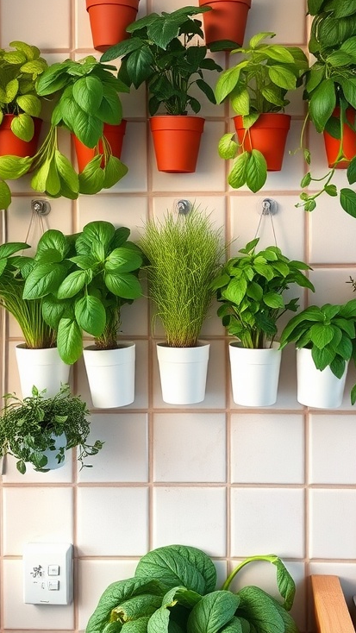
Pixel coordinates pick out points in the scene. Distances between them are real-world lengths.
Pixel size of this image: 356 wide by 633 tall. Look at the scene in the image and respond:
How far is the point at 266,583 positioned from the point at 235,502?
0.53 feet

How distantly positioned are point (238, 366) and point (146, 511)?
0.34 meters

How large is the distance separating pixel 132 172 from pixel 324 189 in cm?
35

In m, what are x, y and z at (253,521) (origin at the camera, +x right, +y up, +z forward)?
(0.14, -0.38, 1.25)

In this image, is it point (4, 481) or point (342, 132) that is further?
point (4, 481)

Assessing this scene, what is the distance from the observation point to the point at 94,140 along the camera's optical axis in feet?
3.52

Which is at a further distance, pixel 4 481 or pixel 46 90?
pixel 4 481

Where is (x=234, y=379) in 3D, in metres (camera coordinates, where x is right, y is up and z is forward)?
(0.10, -0.11, 1.16)

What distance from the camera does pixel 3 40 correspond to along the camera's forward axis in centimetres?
122

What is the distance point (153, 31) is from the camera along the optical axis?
104cm

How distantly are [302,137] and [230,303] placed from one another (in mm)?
334

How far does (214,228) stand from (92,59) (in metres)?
0.36

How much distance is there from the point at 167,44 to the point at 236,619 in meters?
0.92

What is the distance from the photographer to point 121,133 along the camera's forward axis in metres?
1.17

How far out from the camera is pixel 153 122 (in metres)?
1.12

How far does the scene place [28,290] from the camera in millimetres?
1099

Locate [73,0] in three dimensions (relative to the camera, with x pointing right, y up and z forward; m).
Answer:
(-0.19, 0.58, 1.20)

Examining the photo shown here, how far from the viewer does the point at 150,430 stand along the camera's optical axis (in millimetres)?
1255

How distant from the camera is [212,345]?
1240 mm

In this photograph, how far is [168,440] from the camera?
1.25 m
